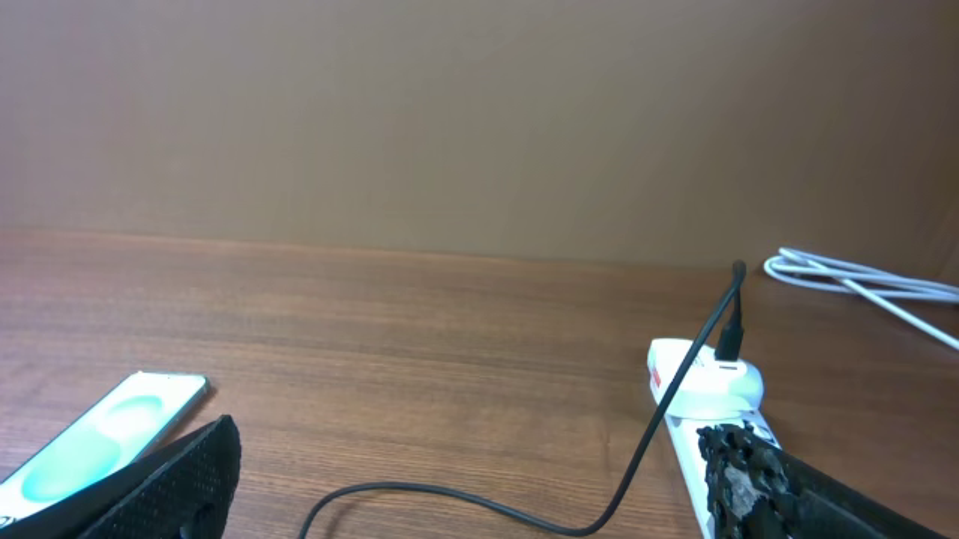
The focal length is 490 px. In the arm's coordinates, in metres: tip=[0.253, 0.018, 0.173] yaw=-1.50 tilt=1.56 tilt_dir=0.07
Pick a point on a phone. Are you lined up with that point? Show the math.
Phone: at (128, 421)
Going straight down, the gripper lands: below the picture
Gap right in the picture ≈ -0.243 m
Gap up in the picture ≈ 0.190 m
Picture right, in the arm's axes = (cos(yaw), sin(yaw)) = (cos(-1.50), sin(-1.50)) = (0.071, -0.997)
Picture up, in the arm's axes = (-sin(yaw), cos(yaw)) = (0.997, 0.071)
Move = gap right × picture right + gap up × picture up = -0.243 × (0.071, -0.997) + 0.190 × (0.997, 0.071) = (0.172, 0.256) m
Goal = tip + move = (0.253, 0.018) + (0.172, 0.256) = (0.425, 0.274) m
Length of the move = √(0.172² + 0.256²) = 0.308 m
Lined up (within 0.02 m)? 0.308 ≥ 0.02, so no
